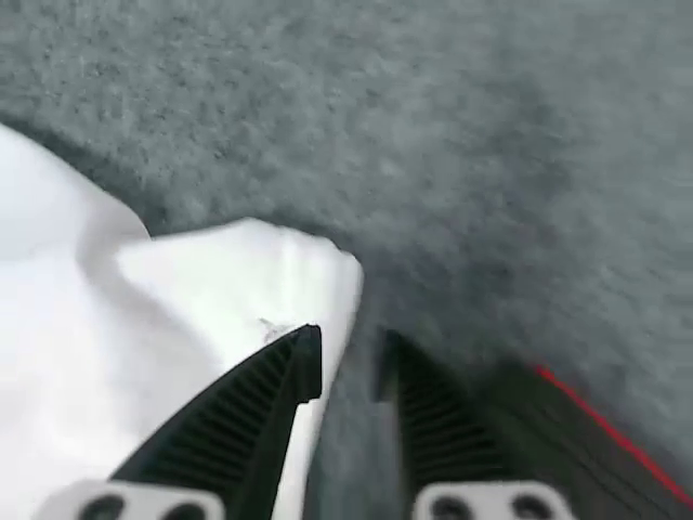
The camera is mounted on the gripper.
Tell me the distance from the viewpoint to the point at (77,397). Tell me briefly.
Around 157 millimeters.
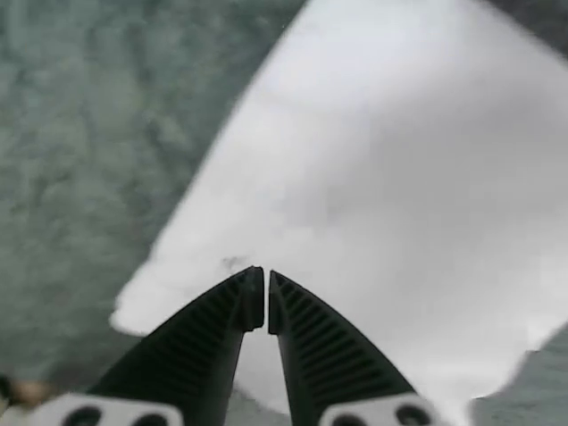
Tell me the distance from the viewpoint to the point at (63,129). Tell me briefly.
Around 184 millimeters.
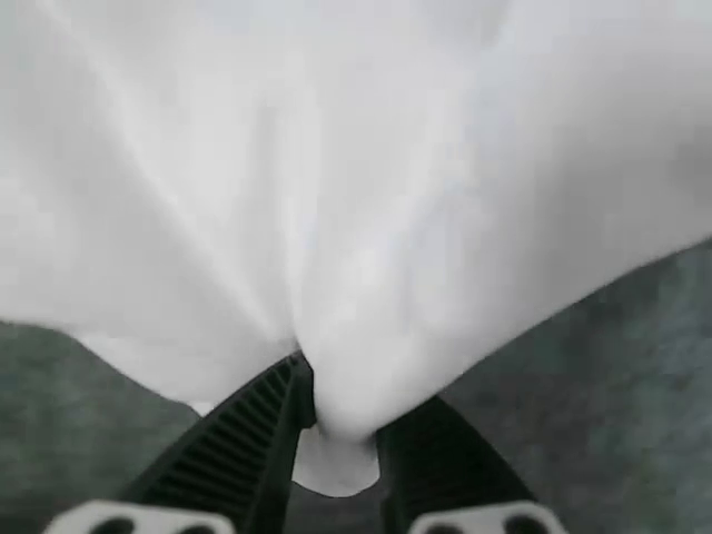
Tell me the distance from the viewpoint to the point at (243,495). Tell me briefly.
Around 80 millimeters.
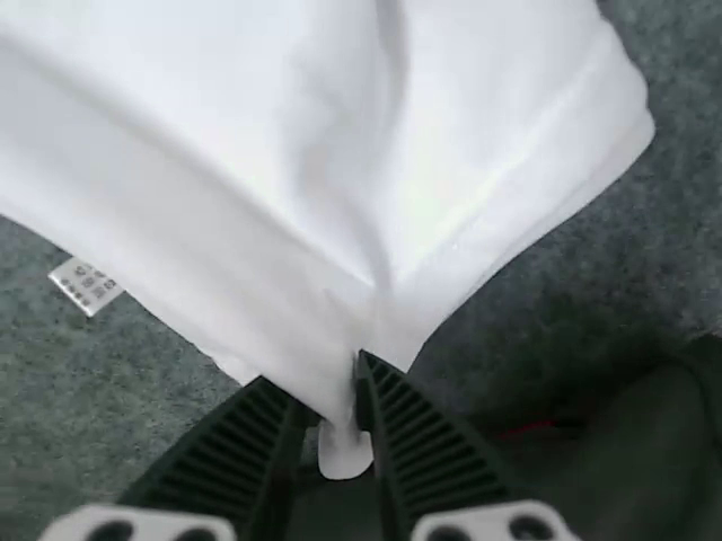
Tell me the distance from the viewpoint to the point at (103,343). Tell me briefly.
Around 154 millimeters.
